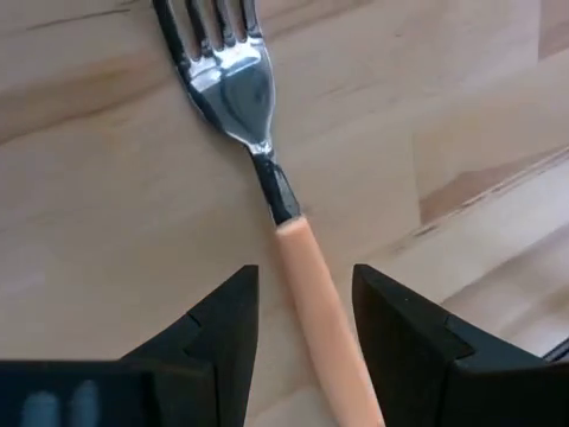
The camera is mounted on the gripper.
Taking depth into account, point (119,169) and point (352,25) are 7.9 cm apart.
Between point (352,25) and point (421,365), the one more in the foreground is point (421,365).
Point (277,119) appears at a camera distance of 11.4 cm.
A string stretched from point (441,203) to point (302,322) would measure 7.6 cm.
